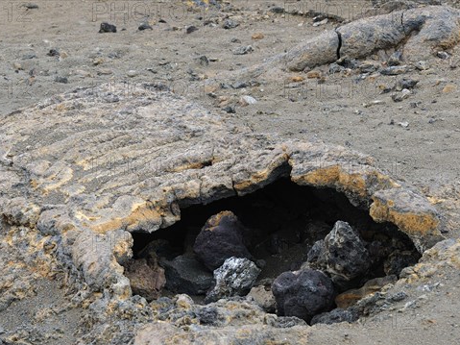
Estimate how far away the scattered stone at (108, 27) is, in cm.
913.3
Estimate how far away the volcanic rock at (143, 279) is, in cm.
399.0
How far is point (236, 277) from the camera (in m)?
3.977
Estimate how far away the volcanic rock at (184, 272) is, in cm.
414.8
